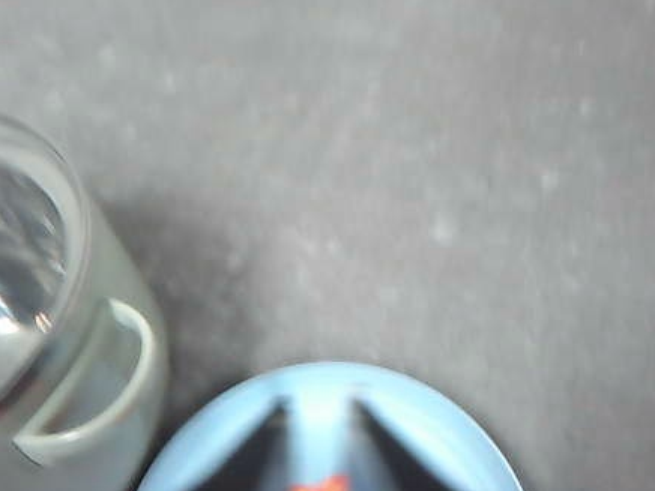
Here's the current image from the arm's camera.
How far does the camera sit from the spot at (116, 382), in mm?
Around 300 millimeters.
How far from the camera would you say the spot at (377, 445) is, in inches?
4 inches.
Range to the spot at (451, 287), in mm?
Its depth is about 432 millimeters.
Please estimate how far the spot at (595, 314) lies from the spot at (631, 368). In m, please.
About 0.04 meters, straight-line.
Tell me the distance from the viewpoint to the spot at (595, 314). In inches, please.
That's 16 inches.
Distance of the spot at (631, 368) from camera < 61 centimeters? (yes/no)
yes
